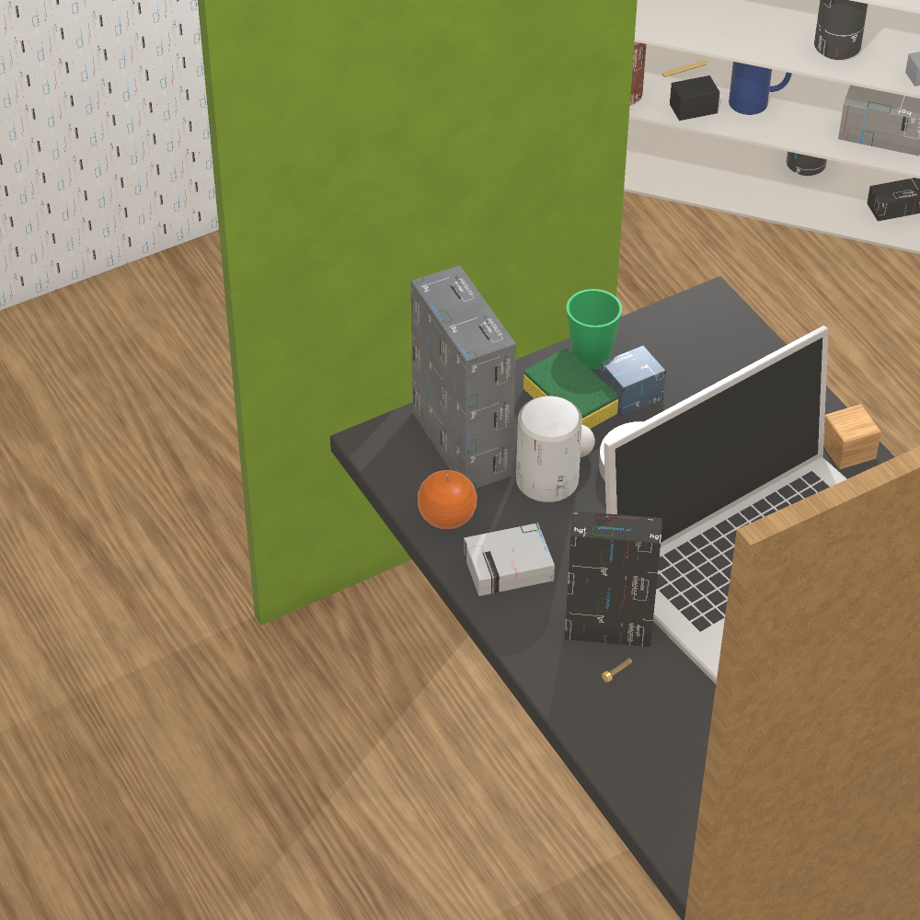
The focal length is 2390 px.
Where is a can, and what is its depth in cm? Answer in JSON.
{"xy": [548, 448], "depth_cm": 273.5}
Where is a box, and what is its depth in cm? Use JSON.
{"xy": [509, 559], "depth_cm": 270.8}
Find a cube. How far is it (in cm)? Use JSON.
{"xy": [851, 436], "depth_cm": 281.4}
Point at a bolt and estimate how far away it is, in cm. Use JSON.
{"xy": [617, 669], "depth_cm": 262.9}
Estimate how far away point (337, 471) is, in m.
3.327
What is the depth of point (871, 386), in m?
3.805
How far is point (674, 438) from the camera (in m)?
2.651
